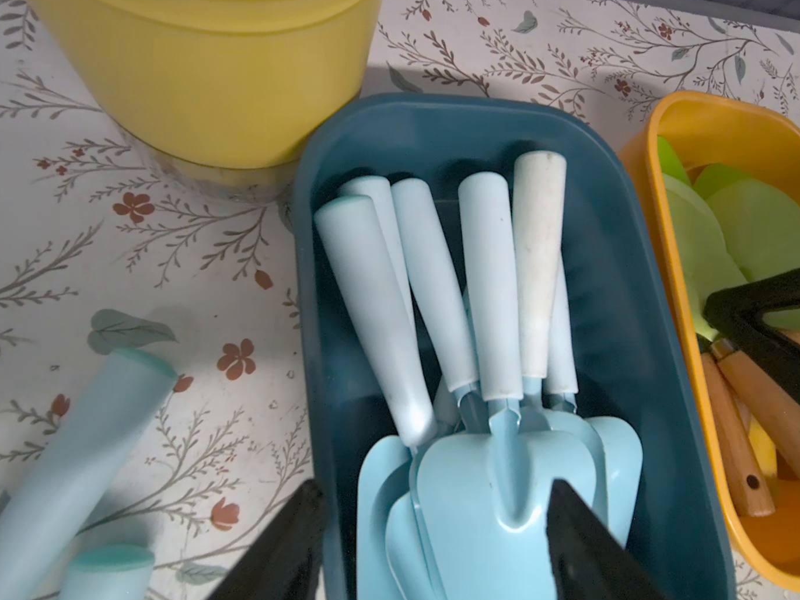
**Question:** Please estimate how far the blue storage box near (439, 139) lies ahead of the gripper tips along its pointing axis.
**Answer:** The blue storage box near (439, 139): 12.9 centimetres.

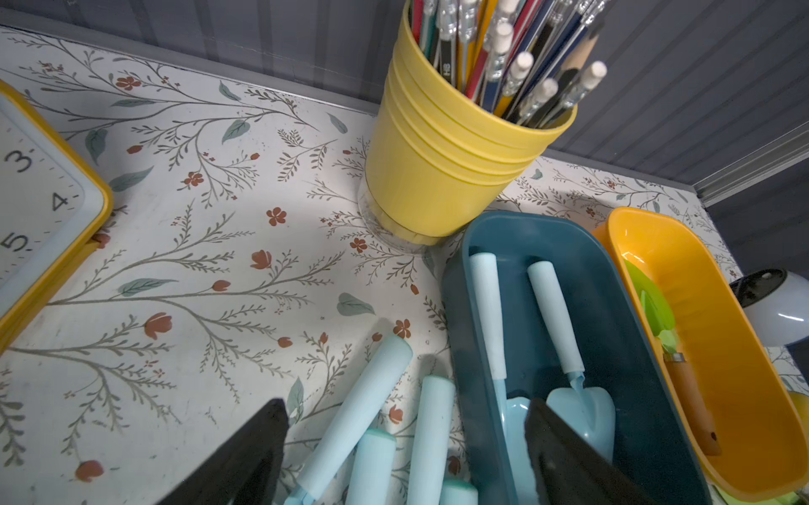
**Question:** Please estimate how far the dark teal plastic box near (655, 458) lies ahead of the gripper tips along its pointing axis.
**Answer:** The dark teal plastic box near (655, 458): 6.1 centimetres.

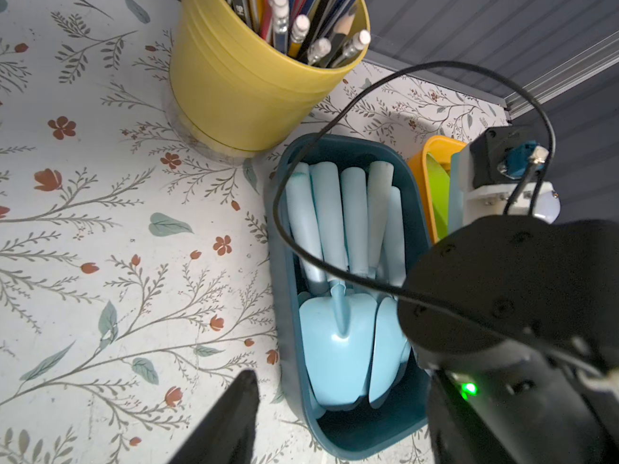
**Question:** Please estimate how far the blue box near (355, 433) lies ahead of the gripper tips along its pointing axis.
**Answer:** The blue box near (355, 433): 8.9 centimetres.

